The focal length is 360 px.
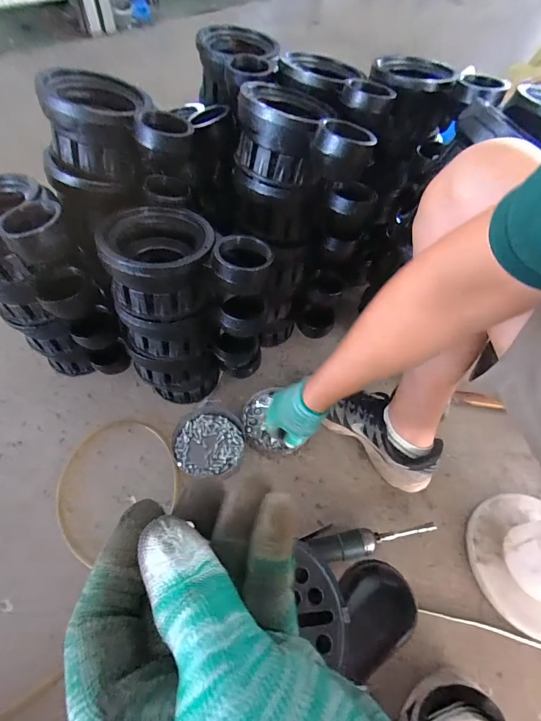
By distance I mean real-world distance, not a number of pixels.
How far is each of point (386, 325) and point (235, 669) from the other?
319 mm

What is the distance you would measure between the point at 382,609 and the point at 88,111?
0.648 m

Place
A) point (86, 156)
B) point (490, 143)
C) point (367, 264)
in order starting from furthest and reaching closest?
point (367, 264), point (86, 156), point (490, 143)

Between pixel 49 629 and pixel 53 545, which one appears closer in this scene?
pixel 49 629

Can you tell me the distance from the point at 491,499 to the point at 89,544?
687 mm

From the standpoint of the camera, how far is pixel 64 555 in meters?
0.584

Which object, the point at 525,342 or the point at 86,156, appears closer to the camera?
the point at 525,342

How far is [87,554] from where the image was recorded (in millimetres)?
559

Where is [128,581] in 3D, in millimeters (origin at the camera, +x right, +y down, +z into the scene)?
(-55, 86, 138)

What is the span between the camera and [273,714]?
3.52 inches

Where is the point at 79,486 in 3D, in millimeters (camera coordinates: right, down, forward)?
(-330, 217, 614)

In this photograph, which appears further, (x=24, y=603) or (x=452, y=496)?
(x=452, y=496)

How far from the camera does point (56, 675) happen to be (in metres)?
0.480

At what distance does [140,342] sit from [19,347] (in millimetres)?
389

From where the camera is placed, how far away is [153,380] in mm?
623

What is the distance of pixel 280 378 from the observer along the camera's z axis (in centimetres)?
76.5

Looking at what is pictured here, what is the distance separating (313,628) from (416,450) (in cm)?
37.8

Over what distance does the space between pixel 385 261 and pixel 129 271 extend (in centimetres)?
61.1

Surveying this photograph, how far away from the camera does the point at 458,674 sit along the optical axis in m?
0.504

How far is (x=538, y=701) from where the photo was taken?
50.3 centimetres

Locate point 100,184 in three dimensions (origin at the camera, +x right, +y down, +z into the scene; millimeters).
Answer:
(-238, -247, 498)

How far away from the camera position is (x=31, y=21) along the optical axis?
156.0cm

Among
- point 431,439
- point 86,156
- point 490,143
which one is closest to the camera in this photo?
point 490,143
